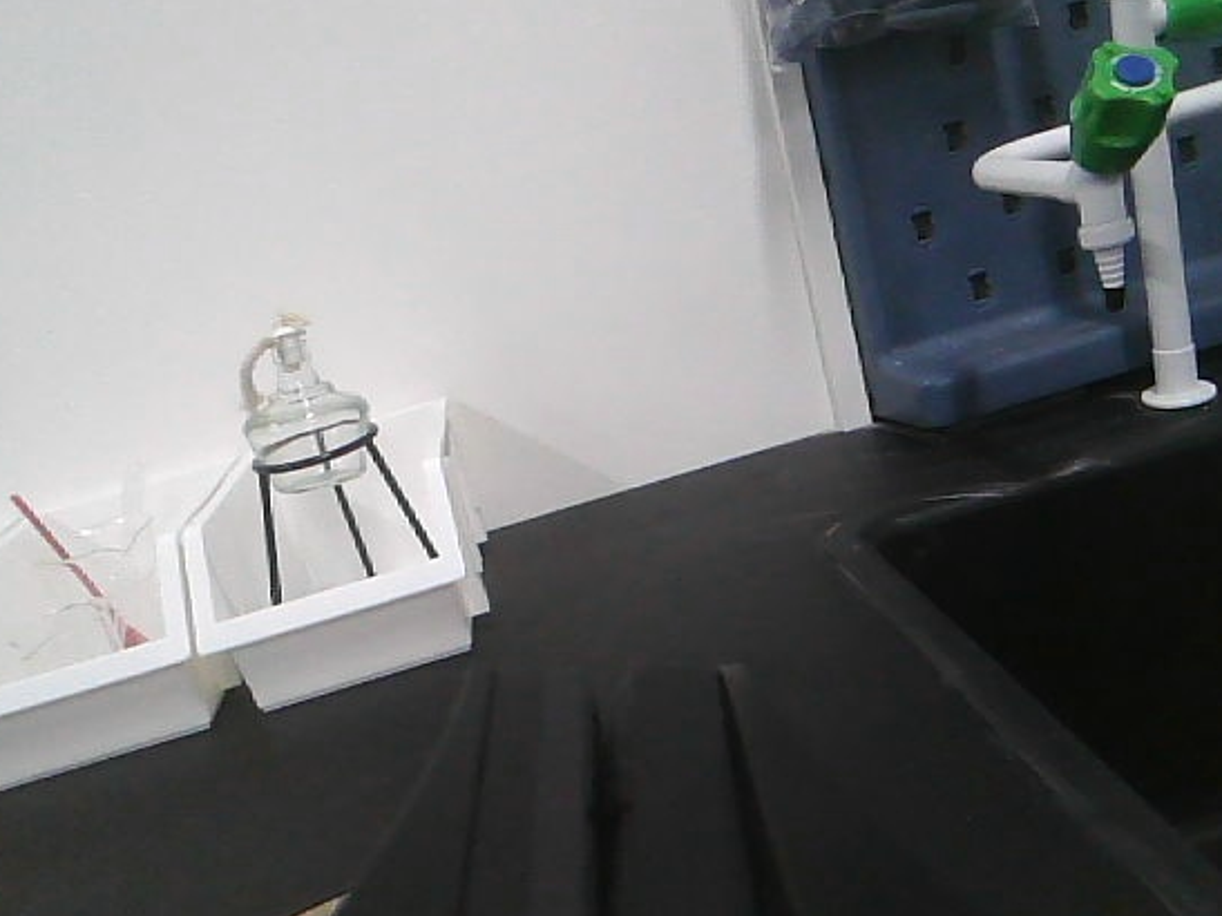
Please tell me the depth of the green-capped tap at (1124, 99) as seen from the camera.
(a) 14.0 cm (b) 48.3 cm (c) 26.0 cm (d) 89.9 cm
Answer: b
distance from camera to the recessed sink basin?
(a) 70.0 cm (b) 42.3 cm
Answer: a
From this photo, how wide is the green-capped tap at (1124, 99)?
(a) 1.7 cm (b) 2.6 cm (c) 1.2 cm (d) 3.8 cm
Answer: d
